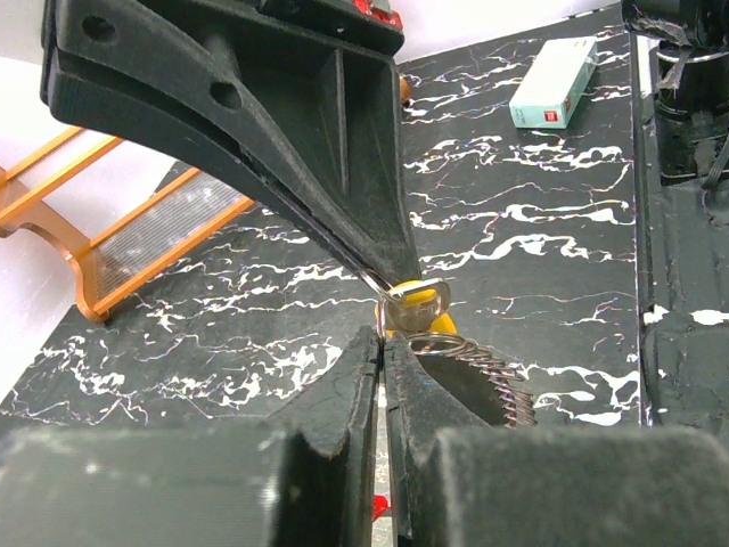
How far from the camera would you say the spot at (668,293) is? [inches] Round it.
13 inches

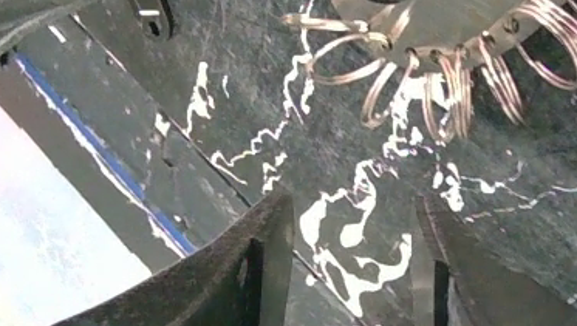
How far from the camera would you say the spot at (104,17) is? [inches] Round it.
11 inches

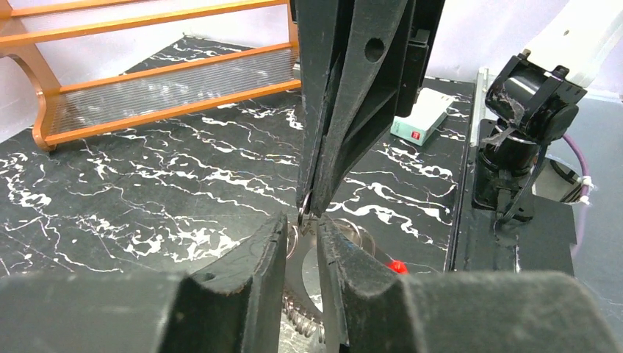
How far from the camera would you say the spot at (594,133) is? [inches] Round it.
20 inches

